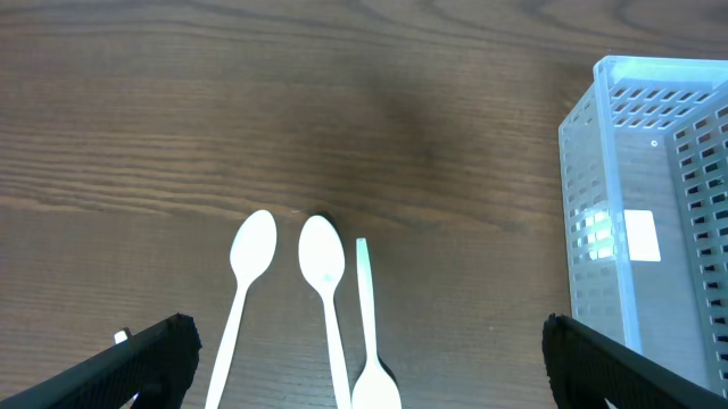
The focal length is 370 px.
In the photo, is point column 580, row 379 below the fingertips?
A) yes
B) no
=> A
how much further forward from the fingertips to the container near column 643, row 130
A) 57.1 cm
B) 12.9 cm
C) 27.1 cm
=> C
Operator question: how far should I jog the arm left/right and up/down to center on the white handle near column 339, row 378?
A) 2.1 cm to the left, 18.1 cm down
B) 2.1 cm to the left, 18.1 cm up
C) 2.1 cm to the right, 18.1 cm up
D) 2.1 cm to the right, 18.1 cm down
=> A
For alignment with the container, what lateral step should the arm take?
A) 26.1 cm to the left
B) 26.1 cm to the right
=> B
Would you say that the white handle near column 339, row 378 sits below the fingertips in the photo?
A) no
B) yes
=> B
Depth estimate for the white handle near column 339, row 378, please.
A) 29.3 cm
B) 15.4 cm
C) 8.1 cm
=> A
